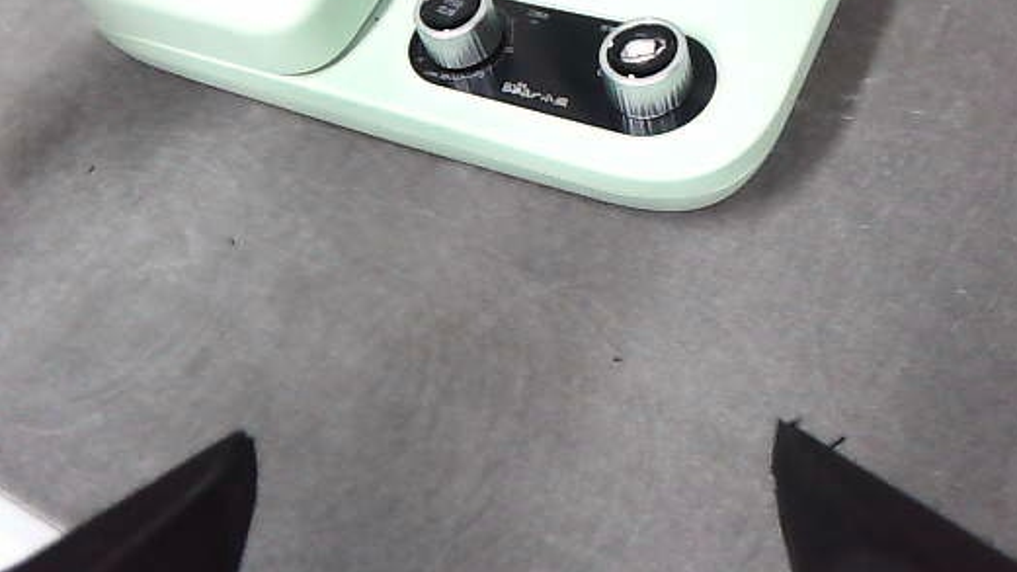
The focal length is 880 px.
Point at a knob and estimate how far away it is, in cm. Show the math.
Position in the image: (455, 16)
Opposite edges: (422, 42), (495, 6)
Size in the image = √((495 - 422)² + (42 - 6)²) = 81 px
True size ≈ 3.3 cm
Distance = focal length × true size / size in the image = 880 × 3.3 / 81 = 35.9 cm
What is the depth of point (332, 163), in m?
0.435
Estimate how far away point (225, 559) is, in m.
0.111
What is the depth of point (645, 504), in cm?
31.8
